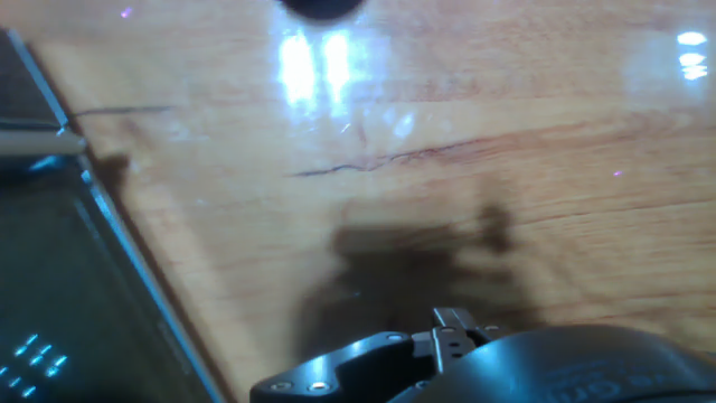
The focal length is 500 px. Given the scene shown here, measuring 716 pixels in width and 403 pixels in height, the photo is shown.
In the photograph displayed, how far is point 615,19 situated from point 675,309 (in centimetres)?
25.3

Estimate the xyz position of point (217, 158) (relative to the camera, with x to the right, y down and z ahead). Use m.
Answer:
(-0.120, -0.037, 0.410)

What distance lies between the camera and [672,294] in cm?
44.3

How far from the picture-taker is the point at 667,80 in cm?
42.1

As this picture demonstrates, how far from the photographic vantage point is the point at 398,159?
0.417 m

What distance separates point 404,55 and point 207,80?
0.158m

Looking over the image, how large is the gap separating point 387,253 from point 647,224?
0.733 ft

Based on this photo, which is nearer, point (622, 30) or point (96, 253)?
point (96, 253)

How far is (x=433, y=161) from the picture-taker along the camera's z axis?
1.374 ft

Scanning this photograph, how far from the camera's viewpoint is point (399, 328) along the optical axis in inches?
17.16

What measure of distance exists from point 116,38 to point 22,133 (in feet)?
0.496

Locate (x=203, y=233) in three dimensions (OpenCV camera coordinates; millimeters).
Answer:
(-134, 25, 417)

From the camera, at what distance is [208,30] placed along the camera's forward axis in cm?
39.8

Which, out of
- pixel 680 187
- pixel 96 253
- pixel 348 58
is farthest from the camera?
pixel 680 187

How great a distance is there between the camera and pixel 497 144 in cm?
42.0

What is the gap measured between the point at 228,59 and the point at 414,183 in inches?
7.03

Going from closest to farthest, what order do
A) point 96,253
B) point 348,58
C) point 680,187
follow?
point 96,253 < point 348,58 < point 680,187

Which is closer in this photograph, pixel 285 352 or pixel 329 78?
pixel 329 78

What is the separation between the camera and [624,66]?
41.8 centimetres

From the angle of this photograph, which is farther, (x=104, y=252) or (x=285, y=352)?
(x=285, y=352)

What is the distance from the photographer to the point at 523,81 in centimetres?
41.5

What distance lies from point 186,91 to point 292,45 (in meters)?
0.092

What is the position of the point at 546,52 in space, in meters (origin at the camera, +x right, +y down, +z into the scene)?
(0.148, -0.123, 0.413)
